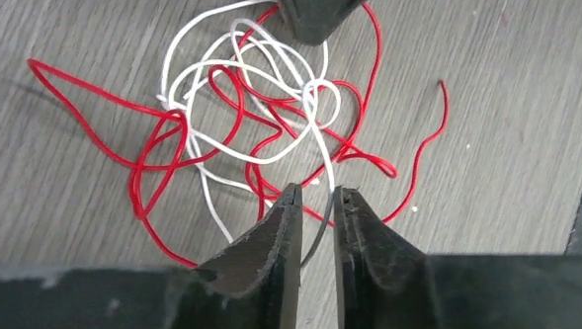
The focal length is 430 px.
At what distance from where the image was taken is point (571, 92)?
26.2 cm

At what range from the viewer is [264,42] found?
19.4 cm

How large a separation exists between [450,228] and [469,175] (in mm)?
33

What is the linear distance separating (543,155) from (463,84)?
7.9cm

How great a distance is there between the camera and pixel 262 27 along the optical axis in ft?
0.634

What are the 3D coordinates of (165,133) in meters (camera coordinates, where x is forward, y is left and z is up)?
(0.183, 0.052, 0.013)

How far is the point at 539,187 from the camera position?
0.851 feet

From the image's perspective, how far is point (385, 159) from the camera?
0.221 meters

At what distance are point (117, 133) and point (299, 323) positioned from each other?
12.2 centimetres

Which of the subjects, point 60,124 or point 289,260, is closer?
point 289,260

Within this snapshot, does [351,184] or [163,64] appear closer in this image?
[163,64]

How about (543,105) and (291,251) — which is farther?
(543,105)

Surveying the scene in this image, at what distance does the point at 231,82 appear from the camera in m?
0.191

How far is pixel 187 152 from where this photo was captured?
0.188m

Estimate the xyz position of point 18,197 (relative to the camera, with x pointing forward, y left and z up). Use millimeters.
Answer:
(170, 102, -12)

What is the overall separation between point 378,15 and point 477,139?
0.307ft

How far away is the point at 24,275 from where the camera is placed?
0.119ft
